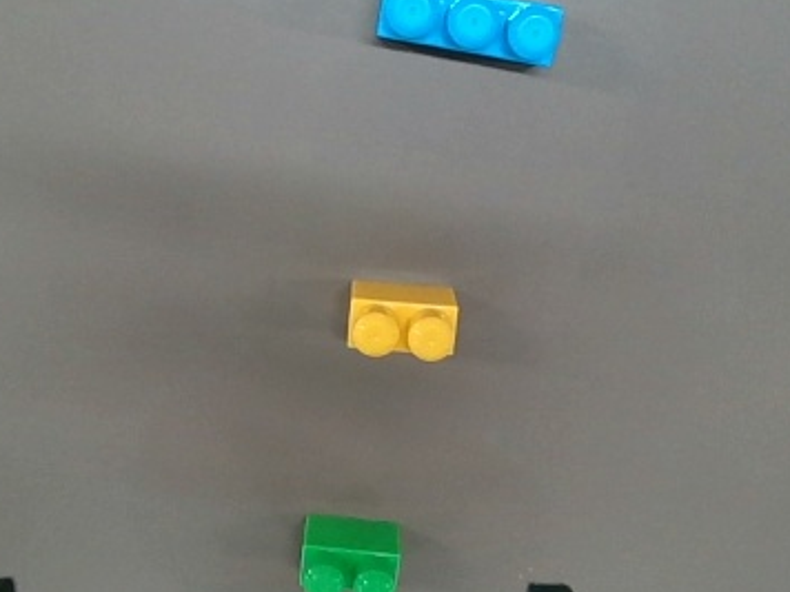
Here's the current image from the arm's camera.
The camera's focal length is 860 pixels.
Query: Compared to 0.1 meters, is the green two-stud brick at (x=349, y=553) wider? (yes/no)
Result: no
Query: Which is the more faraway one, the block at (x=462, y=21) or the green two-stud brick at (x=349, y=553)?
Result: the green two-stud brick
